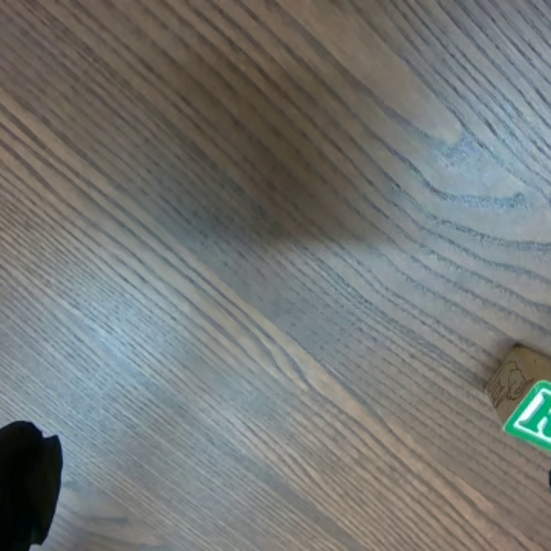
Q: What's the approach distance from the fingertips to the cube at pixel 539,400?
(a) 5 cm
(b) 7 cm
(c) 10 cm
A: c
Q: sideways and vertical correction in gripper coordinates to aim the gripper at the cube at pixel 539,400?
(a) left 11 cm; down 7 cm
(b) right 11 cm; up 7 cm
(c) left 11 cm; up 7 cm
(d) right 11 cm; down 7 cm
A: d
